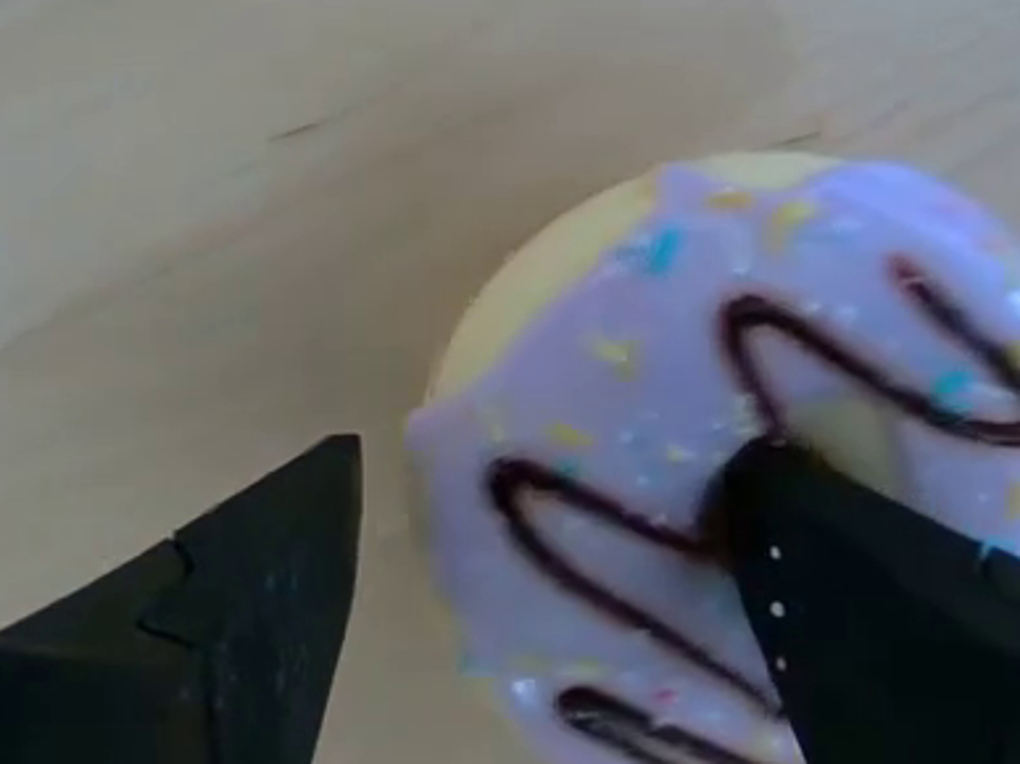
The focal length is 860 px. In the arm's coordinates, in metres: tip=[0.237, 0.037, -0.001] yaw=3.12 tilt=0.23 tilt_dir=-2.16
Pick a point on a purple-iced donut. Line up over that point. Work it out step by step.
Purple-iced donut: pixel (615, 399)
Where the gripper would land: (516, 471)
Offset right in the picture ~ 0.007 m
Offset up in the picture ~ 0.014 m
Picture right, in the arm's axes = (cos(yaw), sin(yaw)) = (cos(3.12), sin(3.12)) = (-1.000, 0.022)
Picture up, in the arm's axes = (-sin(yaw), cos(yaw)) = (-0.022, -1.000)
Move = offset right * picture right + offset up * picture up = 0.007 * (-1.000, 0.022) + 0.014 * (-0.022, -1.000) = (-0.007, -0.014) m
Target = tip + move = (0.237, 0.037) + (-0.007, -0.014) = (0.230, 0.023) m
Distance to move = sqrt((-0.007)**2 + (-0.014)**2) = 0.016 m
Already lined up (within 0.02 m)? 0.016 < 0.02, so yes
